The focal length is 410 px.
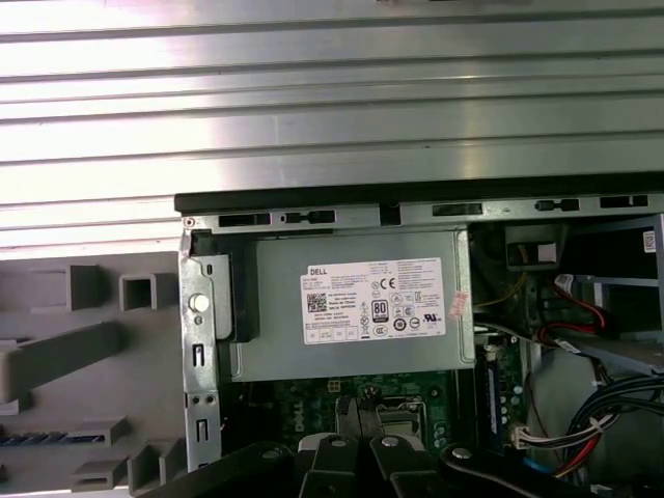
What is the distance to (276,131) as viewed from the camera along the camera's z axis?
38.4cm

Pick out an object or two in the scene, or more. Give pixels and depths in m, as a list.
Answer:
- tray (62, 359): 0.290 m

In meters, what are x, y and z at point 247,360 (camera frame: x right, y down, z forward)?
(-0.045, 0.057, 0.221)

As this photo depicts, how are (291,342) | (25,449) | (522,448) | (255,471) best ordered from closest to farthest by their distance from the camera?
1. (255,471)
2. (291,342)
3. (522,448)
4. (25,449)

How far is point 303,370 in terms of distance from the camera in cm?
22.2

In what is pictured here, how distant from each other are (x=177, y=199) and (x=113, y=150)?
22.5 cm

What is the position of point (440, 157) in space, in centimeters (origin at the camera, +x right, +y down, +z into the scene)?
(10.3, -9.2, 38.7)

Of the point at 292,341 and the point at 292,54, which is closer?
the point at 292,341

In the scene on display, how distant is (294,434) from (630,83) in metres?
0.453

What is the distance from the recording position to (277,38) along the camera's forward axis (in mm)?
386

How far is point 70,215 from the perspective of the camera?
1.244ft

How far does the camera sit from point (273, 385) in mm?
359

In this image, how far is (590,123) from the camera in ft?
1.277

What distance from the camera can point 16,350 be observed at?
240 mm

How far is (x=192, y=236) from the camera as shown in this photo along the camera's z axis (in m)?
0.213

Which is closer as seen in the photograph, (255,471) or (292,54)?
(255,471)

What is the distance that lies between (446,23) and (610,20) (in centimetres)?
15.9

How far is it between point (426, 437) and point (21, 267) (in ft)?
1.297
